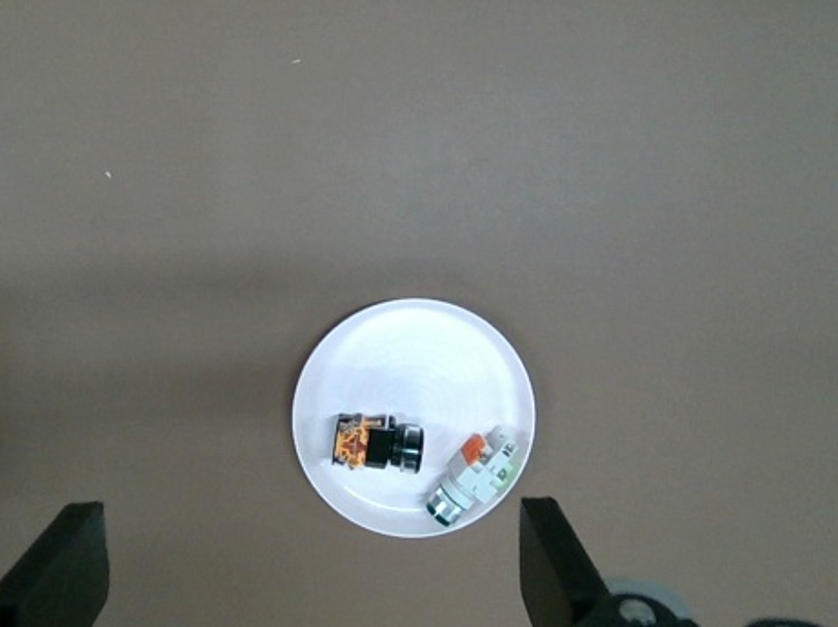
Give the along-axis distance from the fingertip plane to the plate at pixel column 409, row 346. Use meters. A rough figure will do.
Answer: 0.38
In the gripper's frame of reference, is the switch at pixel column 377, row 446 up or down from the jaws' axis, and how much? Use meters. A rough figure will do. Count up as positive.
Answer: -0.12
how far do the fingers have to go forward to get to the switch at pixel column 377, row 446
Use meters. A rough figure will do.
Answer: 0.34
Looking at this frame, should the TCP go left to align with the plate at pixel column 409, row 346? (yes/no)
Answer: No
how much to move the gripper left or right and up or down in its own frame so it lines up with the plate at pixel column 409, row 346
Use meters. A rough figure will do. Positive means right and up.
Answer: [0.05, -0.05]
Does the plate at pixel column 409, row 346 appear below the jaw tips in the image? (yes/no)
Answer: No
